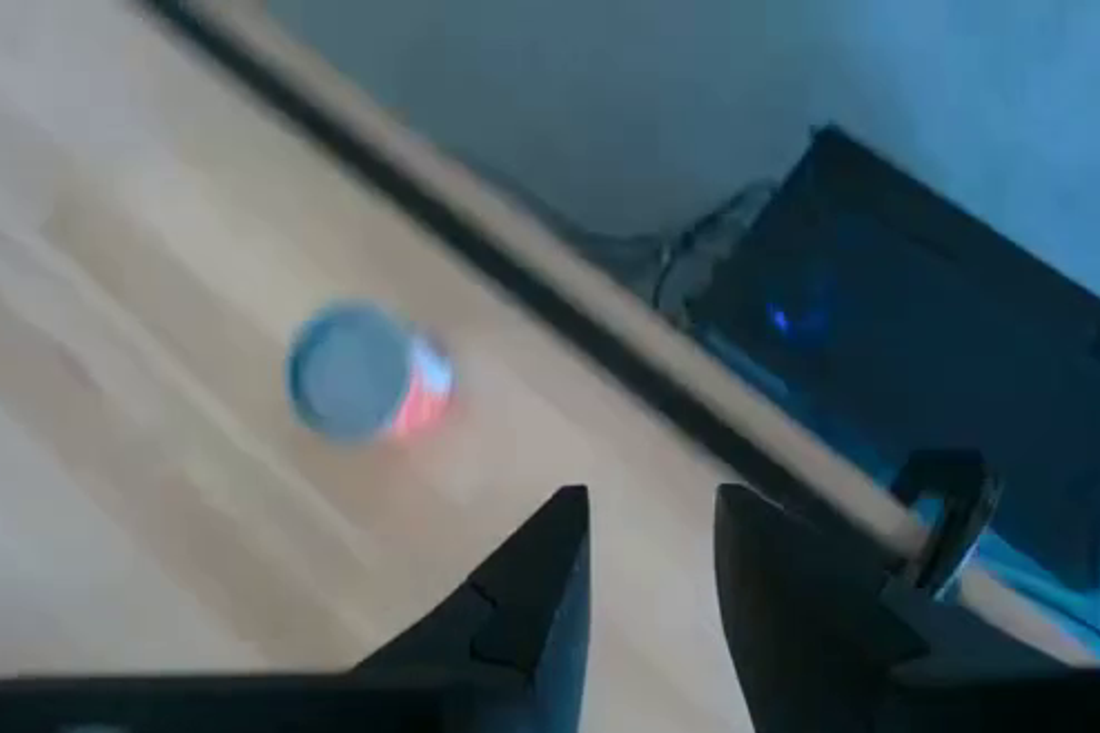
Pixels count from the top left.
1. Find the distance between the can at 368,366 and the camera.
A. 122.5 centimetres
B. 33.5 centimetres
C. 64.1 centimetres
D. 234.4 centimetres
B. 33.5 centimetres
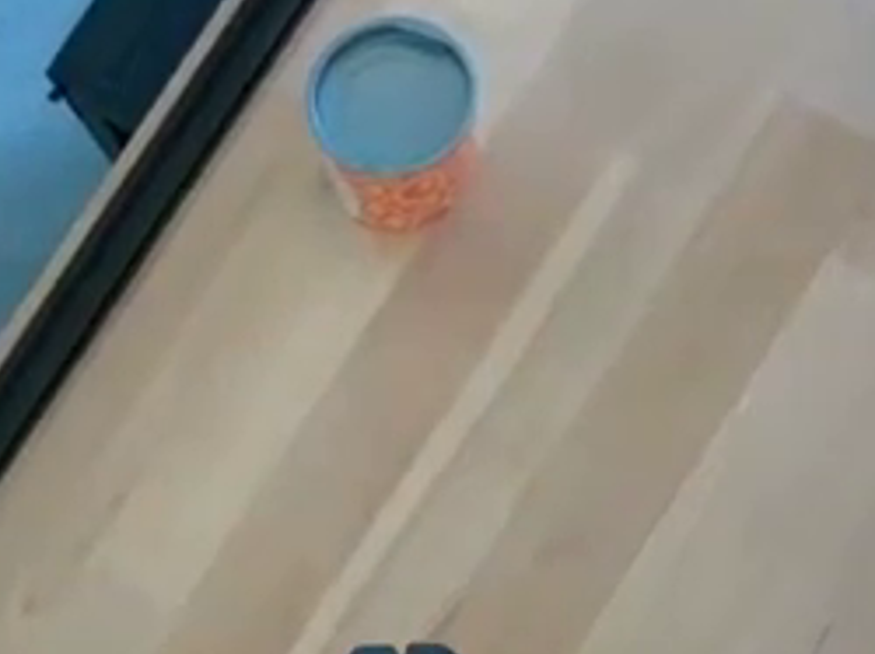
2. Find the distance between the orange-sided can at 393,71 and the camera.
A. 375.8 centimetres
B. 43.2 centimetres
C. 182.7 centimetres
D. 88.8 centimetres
B. 43.2 centimetres
